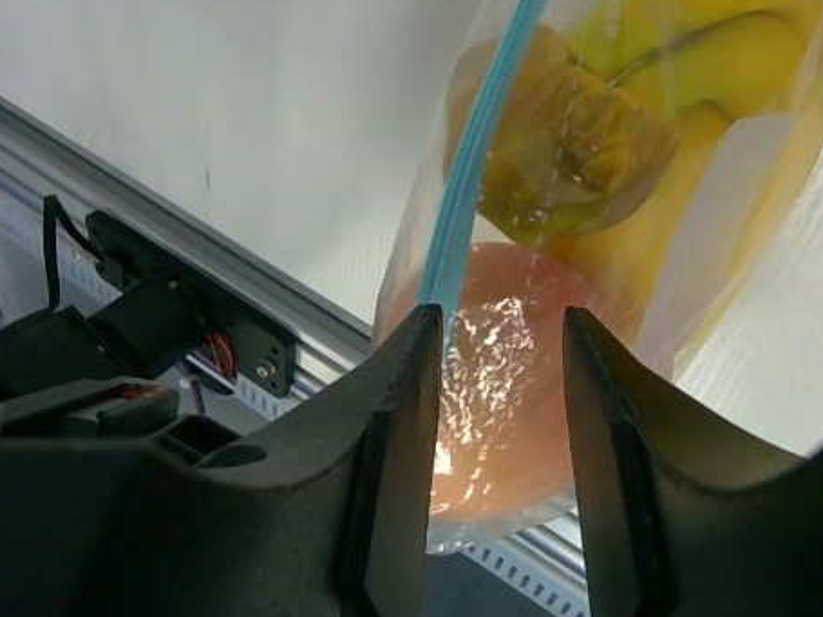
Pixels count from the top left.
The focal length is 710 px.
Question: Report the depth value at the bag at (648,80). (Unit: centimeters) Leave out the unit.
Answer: 17.5

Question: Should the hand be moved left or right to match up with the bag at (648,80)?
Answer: right

